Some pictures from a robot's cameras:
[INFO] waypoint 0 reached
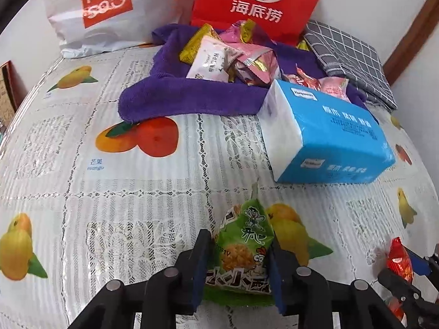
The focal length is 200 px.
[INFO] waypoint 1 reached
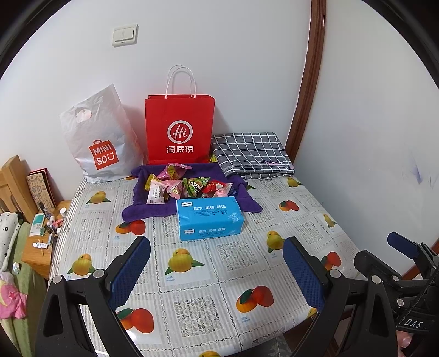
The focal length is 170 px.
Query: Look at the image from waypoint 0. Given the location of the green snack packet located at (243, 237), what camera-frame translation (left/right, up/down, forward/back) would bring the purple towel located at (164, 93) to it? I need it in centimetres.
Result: right: 7.3, down: 11.6, back: 6.4
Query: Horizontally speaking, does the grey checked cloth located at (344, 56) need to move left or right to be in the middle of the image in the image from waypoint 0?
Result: left
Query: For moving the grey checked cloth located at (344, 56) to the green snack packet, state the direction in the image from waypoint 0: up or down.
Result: down
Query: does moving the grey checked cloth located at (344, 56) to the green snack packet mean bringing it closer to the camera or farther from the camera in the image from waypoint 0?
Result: closer
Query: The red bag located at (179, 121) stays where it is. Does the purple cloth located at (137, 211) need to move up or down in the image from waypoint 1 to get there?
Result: up
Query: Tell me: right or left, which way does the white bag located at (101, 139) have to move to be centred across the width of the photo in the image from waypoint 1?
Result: right
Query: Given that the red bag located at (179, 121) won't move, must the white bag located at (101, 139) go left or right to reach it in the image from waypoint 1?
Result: right
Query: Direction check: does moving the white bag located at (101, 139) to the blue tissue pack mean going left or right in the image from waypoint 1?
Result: right
